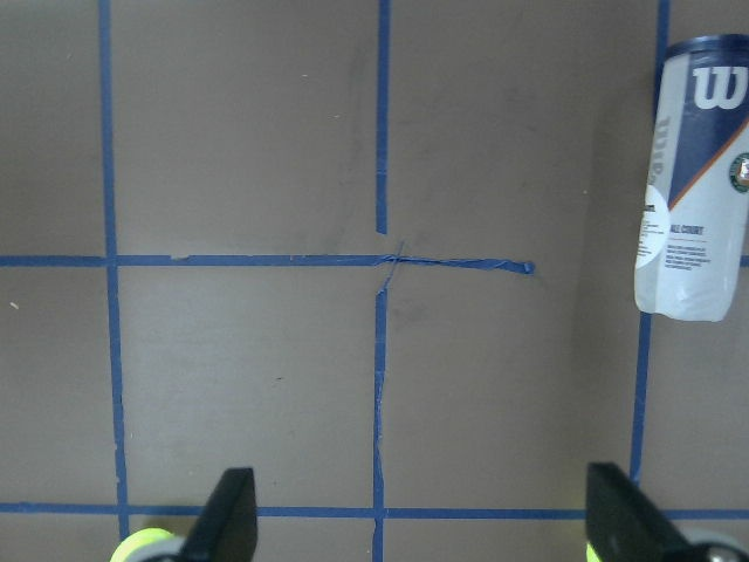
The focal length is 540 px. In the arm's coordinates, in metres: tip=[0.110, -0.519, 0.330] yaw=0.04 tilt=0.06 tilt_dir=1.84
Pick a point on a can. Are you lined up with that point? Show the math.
Can: pixel (687, 262)
Spot straight below the gripper: (398, 329)
Offset right in the picture ≈ 0.222 m
Offset up in the picture ≈ 0.055 m
Picture right, in the arm's axes = (cos(yaw), sin(yaw)) = (cos(0.04), sin(0.04)) = (0.999, 0.040)
Picture up, in the arm's axes = (-sin(yaw), cos(yaw)) = (-0.040, 0.999)
Move = offset right × picture right + offset up × picture up = 0.222 × (0.999, 0.040) + 0.055 × (-0.040, 0.999) = (0.220, 0.064) m
Target = tip + move = (0.110, -0.519) + (0.220, 0.064) = (0.330, -0.455) m
Distance to move = √(0.220² + 0.064²) = 0.229 m
Lined up (within 0.02 m)? 0.229 ≥ 0.02, so no
